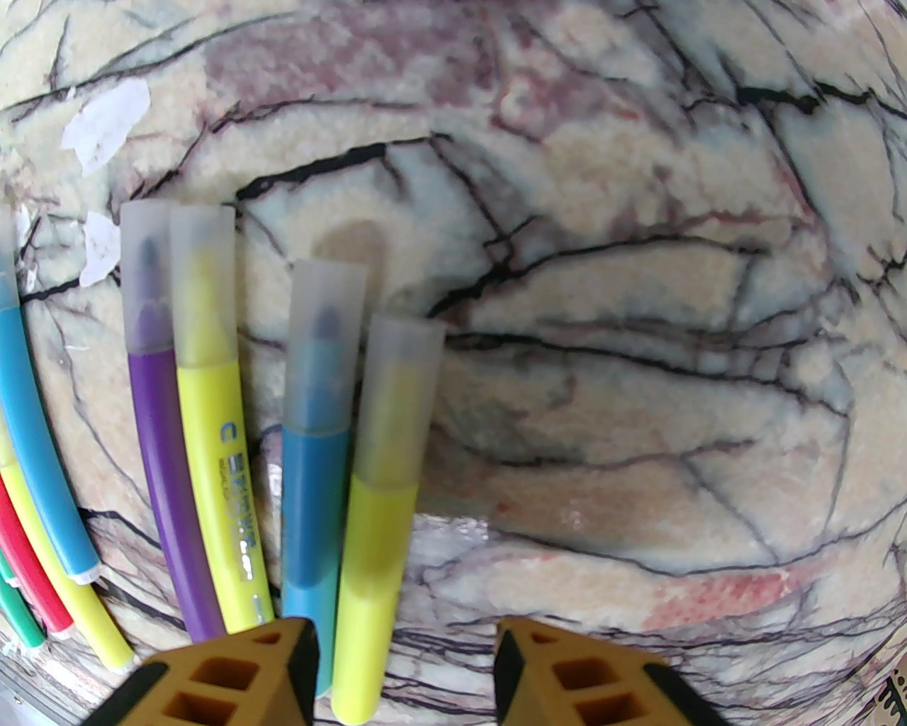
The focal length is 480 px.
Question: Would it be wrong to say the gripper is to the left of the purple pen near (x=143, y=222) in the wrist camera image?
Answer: yes

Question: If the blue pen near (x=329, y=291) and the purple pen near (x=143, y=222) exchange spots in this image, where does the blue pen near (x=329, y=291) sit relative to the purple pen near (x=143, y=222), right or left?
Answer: left

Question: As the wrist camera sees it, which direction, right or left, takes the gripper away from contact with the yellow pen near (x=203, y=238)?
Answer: right

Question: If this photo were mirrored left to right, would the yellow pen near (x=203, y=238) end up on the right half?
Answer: yes

